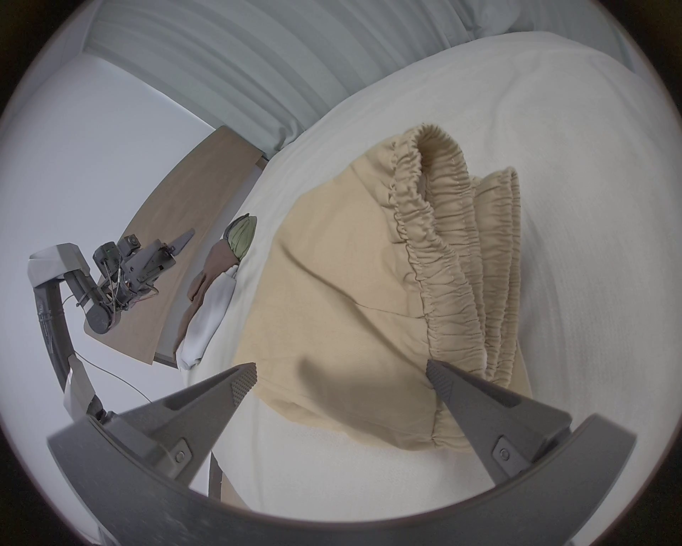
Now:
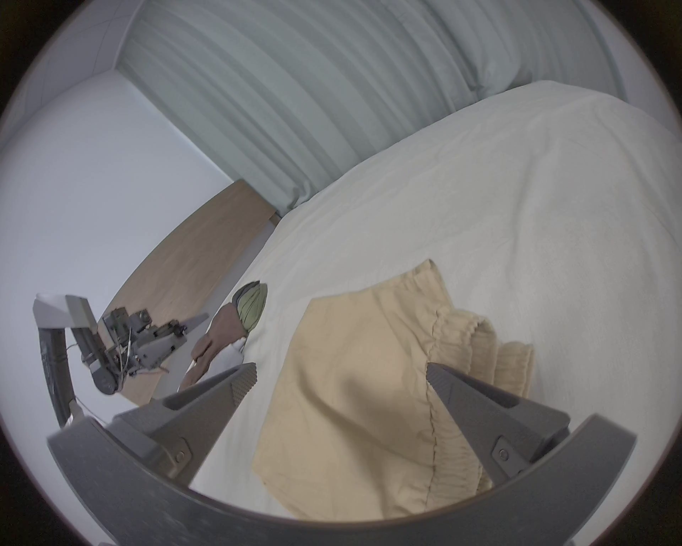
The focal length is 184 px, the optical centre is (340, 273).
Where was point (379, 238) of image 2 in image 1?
[364, 145]
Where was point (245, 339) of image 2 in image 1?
[237, 266]
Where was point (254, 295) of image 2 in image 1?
[244, 225]
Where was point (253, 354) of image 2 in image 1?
[244, 275]
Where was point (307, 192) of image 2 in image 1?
[294, 131]
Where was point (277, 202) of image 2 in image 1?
[263, 144]
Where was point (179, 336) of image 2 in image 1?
[168, 258]
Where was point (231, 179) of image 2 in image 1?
[213, 127]
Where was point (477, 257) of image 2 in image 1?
[456, 137]
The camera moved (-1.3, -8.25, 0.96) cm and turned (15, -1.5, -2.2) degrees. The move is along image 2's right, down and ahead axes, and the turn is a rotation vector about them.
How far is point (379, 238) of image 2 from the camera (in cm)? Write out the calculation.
Match in image 1: (364, 145)
Lens distortion: too large to triangulate
Estimated depth ≈ 33.2 cm
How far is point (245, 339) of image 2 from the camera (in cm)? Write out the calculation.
Match in image 1: (237, 266)
Lens distortion: too large to triangulate
Estimated depth ≈ 43.6 cm
